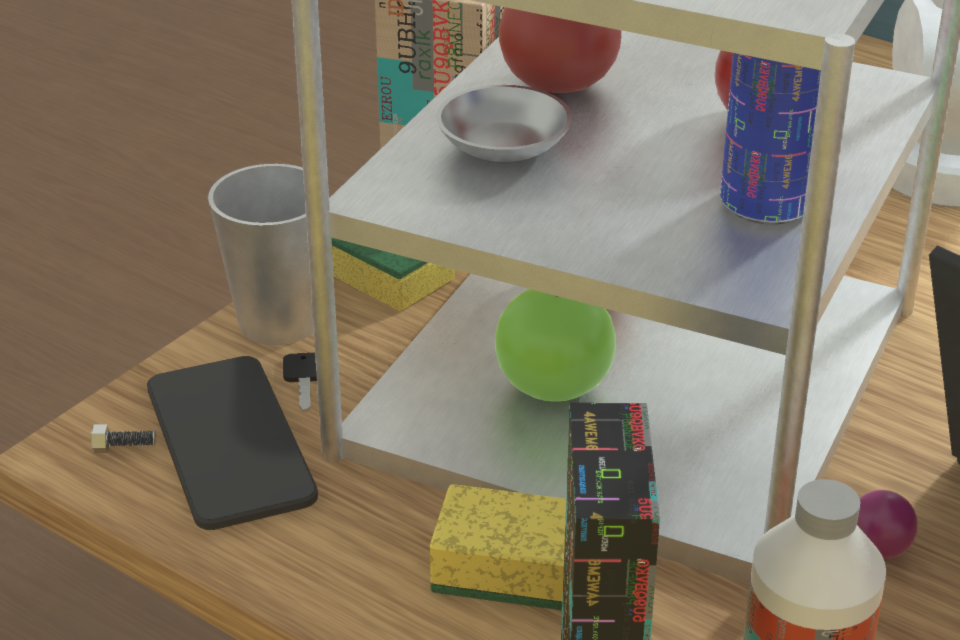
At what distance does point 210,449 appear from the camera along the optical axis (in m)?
1.08

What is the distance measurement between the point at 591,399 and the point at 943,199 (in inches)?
15.08

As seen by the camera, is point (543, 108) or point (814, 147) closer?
point (814, 147)

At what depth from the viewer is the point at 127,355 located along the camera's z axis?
2214mm

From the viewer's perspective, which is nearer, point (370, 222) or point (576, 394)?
point (370, 222)

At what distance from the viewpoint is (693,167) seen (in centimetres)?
102.6

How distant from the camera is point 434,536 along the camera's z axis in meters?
0.98

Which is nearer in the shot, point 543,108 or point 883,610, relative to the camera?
point 883,610

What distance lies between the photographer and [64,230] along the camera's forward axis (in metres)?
2.46

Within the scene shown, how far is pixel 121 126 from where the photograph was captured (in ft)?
8.89

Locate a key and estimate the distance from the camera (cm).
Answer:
[301, 374], 115.4 cm

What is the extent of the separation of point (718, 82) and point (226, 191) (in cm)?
34.0

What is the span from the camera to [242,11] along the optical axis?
305.1cm

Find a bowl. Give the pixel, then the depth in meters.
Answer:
[504, 121], 1.063 meters

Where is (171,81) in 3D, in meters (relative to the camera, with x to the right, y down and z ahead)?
(-0.501, -0.387, 2.833)

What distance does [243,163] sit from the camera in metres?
2.61

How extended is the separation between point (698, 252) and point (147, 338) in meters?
1.41

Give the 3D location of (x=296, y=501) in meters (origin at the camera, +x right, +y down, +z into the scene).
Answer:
(-0.110, 0.108, 1.044)

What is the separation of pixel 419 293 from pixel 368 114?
1550 millimetres
